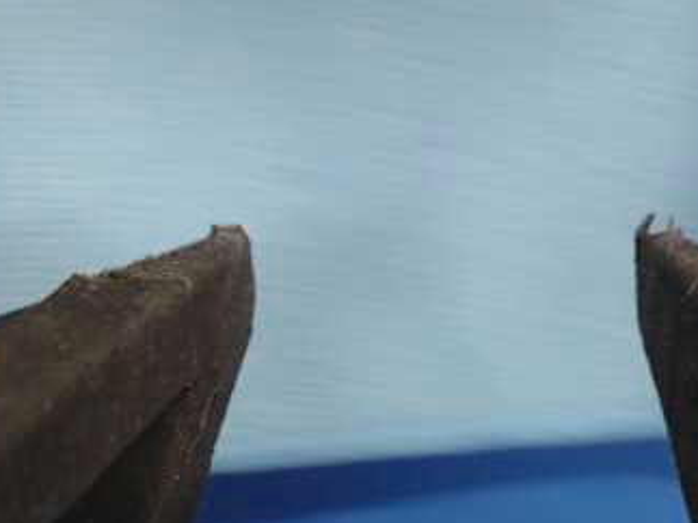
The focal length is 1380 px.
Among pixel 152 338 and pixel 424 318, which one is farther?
pixel 424 318

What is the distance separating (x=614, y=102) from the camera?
0.228 metres

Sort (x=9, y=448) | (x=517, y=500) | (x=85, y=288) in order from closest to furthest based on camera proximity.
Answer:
1. (x=9, y=448)
2. (x=85, y=288)
3. (x=517, y=500)

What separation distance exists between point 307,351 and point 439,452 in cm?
2.8

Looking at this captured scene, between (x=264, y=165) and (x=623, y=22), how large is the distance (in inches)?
2.58

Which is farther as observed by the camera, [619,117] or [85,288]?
[619,117]

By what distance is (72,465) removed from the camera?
0.356 ft

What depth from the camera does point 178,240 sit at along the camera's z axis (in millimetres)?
235

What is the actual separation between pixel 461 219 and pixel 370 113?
24 millimetres

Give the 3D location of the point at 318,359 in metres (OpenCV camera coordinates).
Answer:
(-0.005, 0.016, 0.230)

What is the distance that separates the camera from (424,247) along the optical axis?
228 millimetres

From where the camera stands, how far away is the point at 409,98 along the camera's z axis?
9.13 inches

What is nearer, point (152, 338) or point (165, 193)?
point (152, 338)

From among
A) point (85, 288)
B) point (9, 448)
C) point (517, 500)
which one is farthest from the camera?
point (517, 500)

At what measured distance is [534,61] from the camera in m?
0.231

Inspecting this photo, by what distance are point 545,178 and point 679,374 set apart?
8.8 cm

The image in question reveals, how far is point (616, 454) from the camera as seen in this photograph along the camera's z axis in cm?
22.2

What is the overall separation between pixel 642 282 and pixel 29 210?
123 millimetres

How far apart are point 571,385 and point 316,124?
61 mm

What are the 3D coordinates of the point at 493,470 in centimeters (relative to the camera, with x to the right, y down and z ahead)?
(2.4, 3.4, 22.5)

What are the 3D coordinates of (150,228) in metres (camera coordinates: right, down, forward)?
(-0.034, -0.006, 0.237)

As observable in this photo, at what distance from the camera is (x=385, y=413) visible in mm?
228

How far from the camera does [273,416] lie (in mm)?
231
